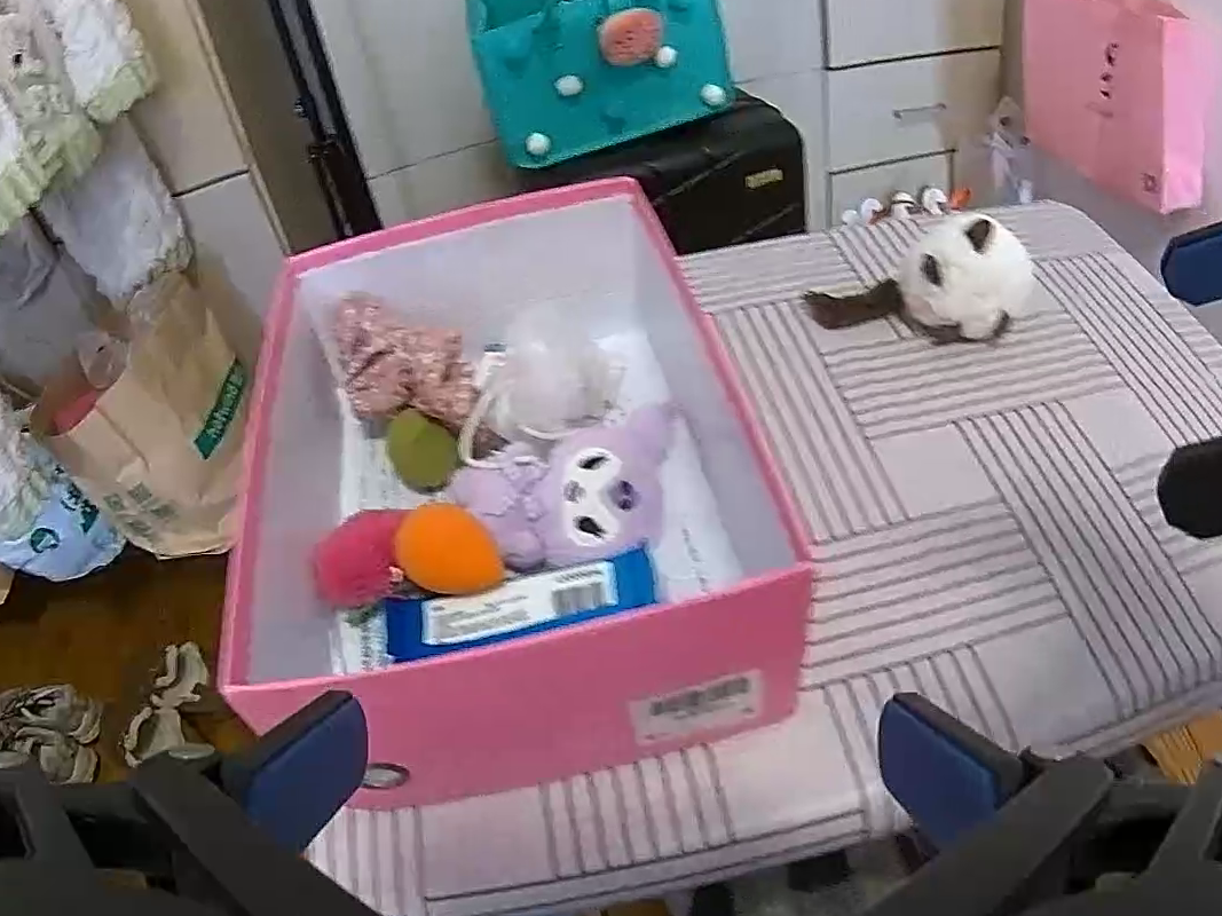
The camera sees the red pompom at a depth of 38.7cm.
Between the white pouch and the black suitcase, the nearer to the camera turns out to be the white pouch.
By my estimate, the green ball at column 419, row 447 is 44.5cm from the camera.
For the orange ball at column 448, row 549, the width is 4.4cm.
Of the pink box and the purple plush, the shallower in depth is the pink box.
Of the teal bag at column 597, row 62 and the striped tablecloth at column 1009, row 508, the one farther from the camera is the teal bag.
